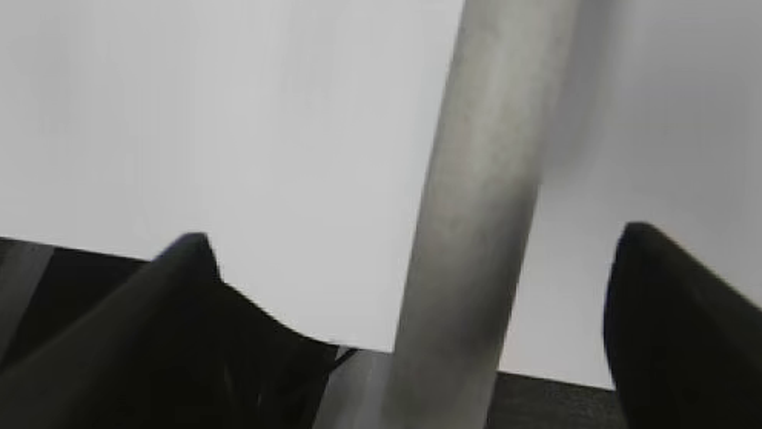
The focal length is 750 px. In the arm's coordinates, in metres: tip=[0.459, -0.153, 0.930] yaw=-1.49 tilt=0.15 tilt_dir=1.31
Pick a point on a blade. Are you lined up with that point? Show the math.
Blade: pixel (490, 131)
Going straight down, the gripper lands at: (417, 283)
Gap right in the image ~ 0.010 m
Gap up in the image ~ 0.026 m
Image right, in the arm's axes = (cos(yaw), sin(yaw)) = (cos(-1.49), sin(-1.49)) = (0.081, -0.997)
Image up, in the arm's axes = (-sin(yaw), cos(yaw)) = (0.997, 0.081)
Move = gap right * image right + gap up * image up = 0.010 * (0.081, -0.997) + 0.026 * (0.997, 0.081) = (0.027, -0.008) m
Goal = tip + move = (0.459, -0.153) + (0.027, -0.008) = (0.486, -0.161) m
Length of the move = sqrt(0.027**2 + (-0.008)**2) = 0.028 m
Lined up (within 0.02 m)? 0.028 >= 0.02, so no
